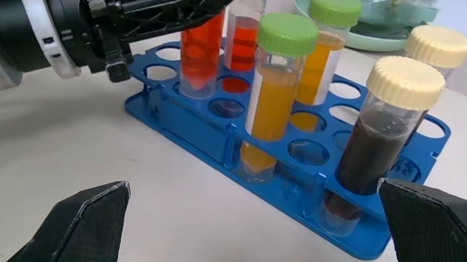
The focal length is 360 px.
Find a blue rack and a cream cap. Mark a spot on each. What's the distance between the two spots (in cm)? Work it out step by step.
Blue rack: at (207, 128), depth ≈ 27.6 cm
Cream cap: at (402, 82), depth ≈ 17.3 cm
Difference in the image plane ≈ 9.8 cm
Depth difference = 27.6 - 17.3 = 10.3 cm
Total distance = √(difference in the image plane² + depth difference²) = √(9.8² + 10.3²) = 14.2 cm
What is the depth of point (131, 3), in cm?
20.1
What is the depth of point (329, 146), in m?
0.251
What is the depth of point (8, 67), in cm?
21.5
